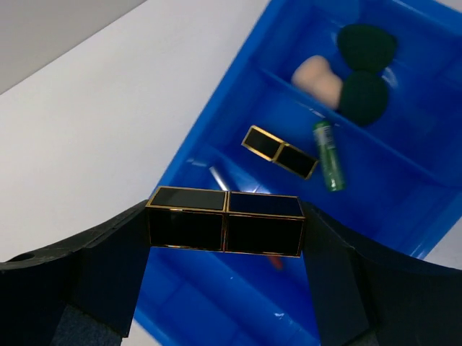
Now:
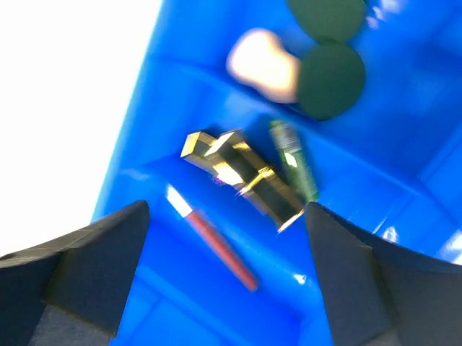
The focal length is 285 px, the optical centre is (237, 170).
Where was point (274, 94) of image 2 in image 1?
[323, 101]
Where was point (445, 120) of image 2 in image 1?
[443, 137]
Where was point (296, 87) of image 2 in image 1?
[339, 98]
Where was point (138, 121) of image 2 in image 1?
[225, 102]
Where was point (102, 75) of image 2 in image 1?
[171, 76]
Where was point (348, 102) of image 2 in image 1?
[374, 116]
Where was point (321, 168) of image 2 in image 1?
[348, 166]
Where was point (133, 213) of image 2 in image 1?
on the gripper
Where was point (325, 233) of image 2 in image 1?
on the gripper
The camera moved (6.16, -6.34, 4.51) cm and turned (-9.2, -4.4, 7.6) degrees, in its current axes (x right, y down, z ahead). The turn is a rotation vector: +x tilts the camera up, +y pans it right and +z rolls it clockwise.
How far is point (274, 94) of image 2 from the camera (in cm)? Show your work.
Same point in image 1: (323, 101)
Lens distortion: small
Without the rotation = (323, 101) rotated by (9.2, 4.4, -7.6) degrees = (339, 34)
Shift in x = 339 - 274 = 65 px
Pixels from centre = 339 - 237 = 102 px
Depth = (focal length × move right - pixels from centre × move ahead) / shift = (285 × 6.16 - 102 × 4.51) / 65 = (1755.6 - 460.02) / 65 = 1295.58 / 65 = 19.9 cm
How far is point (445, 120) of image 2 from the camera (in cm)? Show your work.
Same point in image 1: (443, 137)
Lens distortion: small
Without the rotation = (443, 137) rotated by (9.2, 4.4, -7.6) degrees = (478, 54)
Shift in y = 54 - 120 = -66 px
Pixels from centre = 54 - 170 = -116 px
Depth = (focal length × move down - pixels from centre × move ahead) / shift = (285 × (-6.34) - (-116) × 4.51) / (-66) = (-1806.9 - (-523.16)) / (-66) = -1283.74 / (-66) = 19.5 cm
